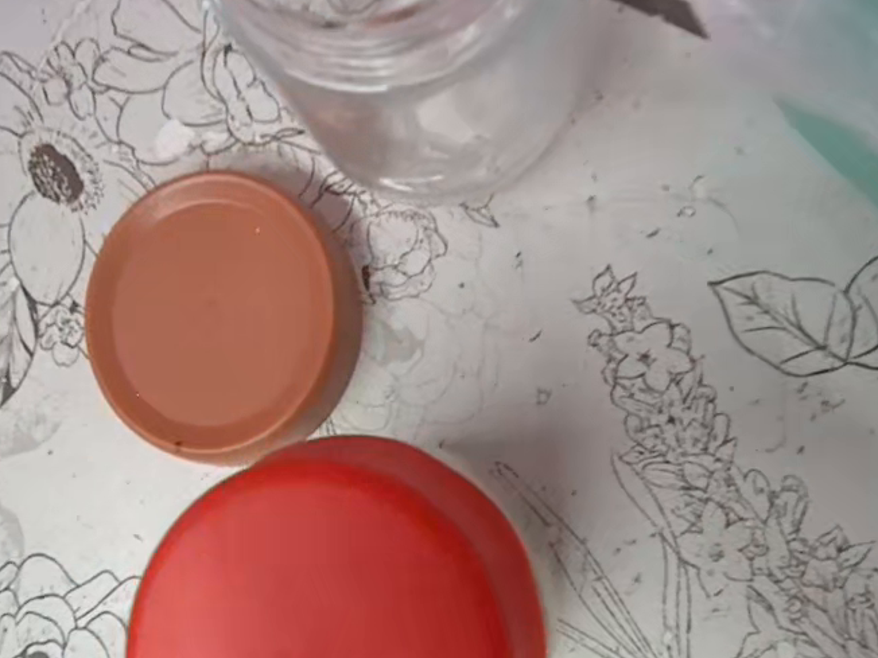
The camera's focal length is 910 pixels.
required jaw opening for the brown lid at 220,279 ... 8.4 centimeters
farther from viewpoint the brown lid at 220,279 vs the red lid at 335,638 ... the brown lid
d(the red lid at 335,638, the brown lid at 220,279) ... 15.3 centimeters
